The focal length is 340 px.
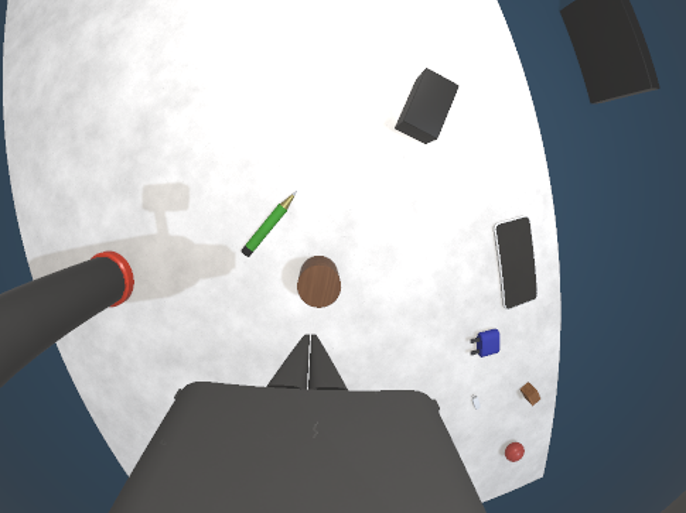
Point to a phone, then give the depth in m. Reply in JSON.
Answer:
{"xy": [515, 260], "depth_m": 0.493}

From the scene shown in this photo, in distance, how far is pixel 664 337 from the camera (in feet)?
4.96

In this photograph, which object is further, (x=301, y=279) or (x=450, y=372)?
(x=450, y=372)

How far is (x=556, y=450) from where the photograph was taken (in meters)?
1.57

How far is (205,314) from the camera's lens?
481 millimetres

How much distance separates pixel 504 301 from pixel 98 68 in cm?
76.8

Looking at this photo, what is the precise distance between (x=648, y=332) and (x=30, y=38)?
9.496ft

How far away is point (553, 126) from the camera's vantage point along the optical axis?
1224mm

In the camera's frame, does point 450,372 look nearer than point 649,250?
Yes

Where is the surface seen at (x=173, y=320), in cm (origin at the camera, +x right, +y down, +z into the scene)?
(-26.4, 10.0, 47.9)

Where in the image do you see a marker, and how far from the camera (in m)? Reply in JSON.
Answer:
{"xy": [268, 226], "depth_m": 0.450}

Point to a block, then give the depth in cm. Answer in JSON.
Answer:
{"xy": [427, 106], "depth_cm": 40.0}

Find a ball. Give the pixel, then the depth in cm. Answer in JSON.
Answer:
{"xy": [514, 451], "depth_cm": 54.2}

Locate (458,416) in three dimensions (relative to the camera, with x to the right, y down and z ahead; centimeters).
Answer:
(21.5, 28.8, 54.9)

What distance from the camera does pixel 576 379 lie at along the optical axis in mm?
1474

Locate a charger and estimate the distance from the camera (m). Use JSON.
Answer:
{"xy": [487, 342], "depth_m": 0.499}

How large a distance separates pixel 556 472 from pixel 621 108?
2202 millimetres

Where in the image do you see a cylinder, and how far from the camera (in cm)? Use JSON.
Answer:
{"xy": [318, 281], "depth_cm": 41.4}

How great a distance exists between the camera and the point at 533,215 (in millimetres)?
491

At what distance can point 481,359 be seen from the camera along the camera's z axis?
0.53 m

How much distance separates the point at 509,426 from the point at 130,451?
0.77 m

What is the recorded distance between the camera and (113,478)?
1.41 metres

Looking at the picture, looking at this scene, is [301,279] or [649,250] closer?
[301,279]
